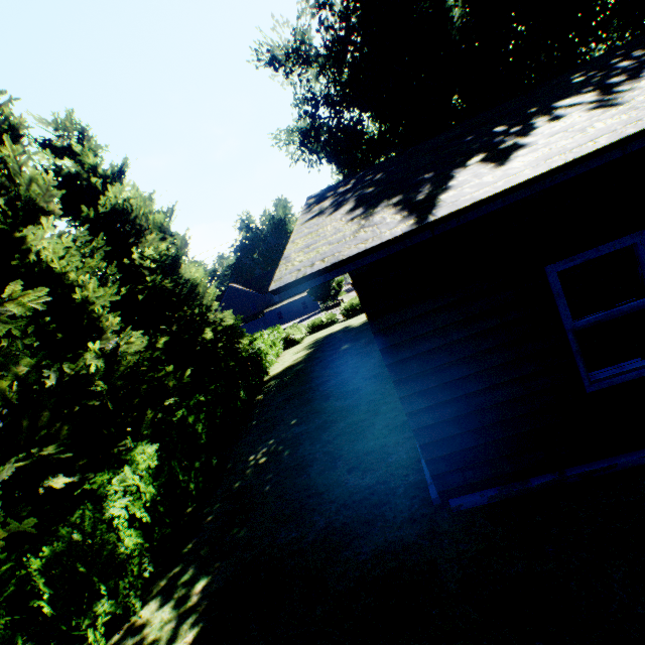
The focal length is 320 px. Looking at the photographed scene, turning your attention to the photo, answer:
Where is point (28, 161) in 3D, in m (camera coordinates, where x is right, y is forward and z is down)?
(-7.10, 7.80, -3.89)

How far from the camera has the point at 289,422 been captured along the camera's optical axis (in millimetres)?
10000

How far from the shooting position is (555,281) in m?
3.68

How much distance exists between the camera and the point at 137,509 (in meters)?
5.65

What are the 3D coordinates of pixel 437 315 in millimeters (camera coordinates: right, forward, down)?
(1410, 3941, -80)

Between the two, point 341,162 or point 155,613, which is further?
point 341,162

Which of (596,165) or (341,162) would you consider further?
(341,162)

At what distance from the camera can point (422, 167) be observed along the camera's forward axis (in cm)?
484

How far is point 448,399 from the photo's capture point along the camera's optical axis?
4090 millimetres

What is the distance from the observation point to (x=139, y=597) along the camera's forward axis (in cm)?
481

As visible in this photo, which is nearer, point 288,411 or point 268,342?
point 288,411

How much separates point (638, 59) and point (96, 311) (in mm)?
11731

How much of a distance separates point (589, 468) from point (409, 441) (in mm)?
2930

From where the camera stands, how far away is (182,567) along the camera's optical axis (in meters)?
5.47

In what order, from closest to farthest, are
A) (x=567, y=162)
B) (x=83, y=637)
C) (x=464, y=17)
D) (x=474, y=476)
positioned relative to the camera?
(x=567, y=162), (x=474, y=476), (x=83, y=637), (x=464, y=17)

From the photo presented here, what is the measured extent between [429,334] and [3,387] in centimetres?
573

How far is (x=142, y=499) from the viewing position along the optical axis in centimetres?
629

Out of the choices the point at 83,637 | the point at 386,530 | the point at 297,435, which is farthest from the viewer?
the point at 297,435

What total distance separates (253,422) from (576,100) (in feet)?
37.0

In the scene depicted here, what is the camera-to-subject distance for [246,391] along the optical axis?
13070 mm

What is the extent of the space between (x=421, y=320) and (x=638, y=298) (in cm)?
794

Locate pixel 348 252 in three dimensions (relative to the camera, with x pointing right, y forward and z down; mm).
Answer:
(221, 2768, -601)

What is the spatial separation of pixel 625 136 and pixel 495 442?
3.37 meters
